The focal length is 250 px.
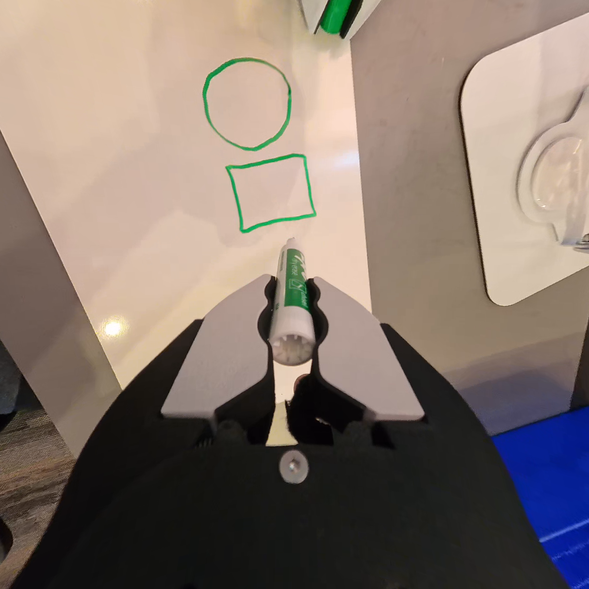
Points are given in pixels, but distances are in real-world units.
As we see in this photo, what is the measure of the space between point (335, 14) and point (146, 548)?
24.6cm

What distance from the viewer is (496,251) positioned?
24.5 centimetres

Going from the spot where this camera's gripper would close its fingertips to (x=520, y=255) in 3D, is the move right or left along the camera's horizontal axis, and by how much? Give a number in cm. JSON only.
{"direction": "right", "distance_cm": 23.1}

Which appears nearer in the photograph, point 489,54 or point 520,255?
point 489,54

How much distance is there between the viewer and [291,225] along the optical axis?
0.654 ft

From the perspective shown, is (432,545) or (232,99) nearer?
(432,545)

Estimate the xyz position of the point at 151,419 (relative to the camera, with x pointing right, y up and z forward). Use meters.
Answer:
(-0.035, -0.031, 0.061)

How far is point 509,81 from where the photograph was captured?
203 mm

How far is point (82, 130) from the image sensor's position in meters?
0.156

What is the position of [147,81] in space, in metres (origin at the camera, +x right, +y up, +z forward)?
(-0.093, 0.135, 0.156)

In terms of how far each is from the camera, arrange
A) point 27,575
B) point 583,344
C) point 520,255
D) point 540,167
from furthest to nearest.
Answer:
point 583,344 → point 520,255 → point 540,167 → point 27,575

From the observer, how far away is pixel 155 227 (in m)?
0.179

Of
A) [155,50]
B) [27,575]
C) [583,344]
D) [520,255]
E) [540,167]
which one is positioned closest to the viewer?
[27,575]

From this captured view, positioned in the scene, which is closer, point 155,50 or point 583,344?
point 155,50

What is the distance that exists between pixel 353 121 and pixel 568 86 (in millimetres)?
199

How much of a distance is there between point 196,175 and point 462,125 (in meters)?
0.220

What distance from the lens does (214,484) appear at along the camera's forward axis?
0.154ft

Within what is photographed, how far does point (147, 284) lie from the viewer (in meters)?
0.188

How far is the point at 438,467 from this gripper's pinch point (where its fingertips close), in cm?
10.7

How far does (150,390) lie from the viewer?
6.8cm

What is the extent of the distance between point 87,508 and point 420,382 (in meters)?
0.081

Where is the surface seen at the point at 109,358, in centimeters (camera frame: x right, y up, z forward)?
(-14.8, -5.1, 19.7)

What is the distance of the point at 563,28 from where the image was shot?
200 millimetres

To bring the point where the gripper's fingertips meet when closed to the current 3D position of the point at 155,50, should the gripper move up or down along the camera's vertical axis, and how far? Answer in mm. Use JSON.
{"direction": "up", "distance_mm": 144}

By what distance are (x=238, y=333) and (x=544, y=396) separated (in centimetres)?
43.8

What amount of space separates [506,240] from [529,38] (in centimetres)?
15.9

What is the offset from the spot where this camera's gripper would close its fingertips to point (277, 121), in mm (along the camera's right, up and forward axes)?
(-11, 116, 33)
